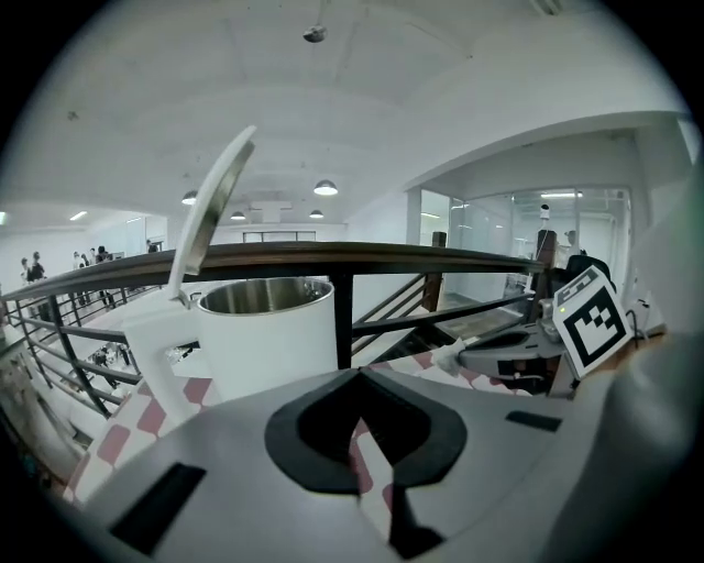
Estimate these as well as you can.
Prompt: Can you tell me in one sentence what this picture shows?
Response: A fisheye view over a grey gripper shows an open-lidded kettle or jug on a patterned cloth beside a railing, with a large white-walled room and people in the background.

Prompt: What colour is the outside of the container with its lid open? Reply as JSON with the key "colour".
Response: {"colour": "white"}

Prompt: Which of the spot at pixel column 474, row 244 and the spot at pixel column 443, row 174 is at the front, depth-wise? Return JSON.
Response: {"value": "spot at pixel column 443, row 174"}

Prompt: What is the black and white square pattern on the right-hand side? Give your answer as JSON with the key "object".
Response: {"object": "fiducial marker"}

Prompt: Which is at a greater distance from the camera, the spot at pixel column 224, row 396 or the spot @ column 450, row 353? Return JSON.
Response: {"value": "spot @ column 450, row 353"}

Prompt: How far is the spot at pixel column 443, row 174 from the spot @ column 450, row 353? Report lengths in meters. Return JSON.
Response: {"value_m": 3.3}

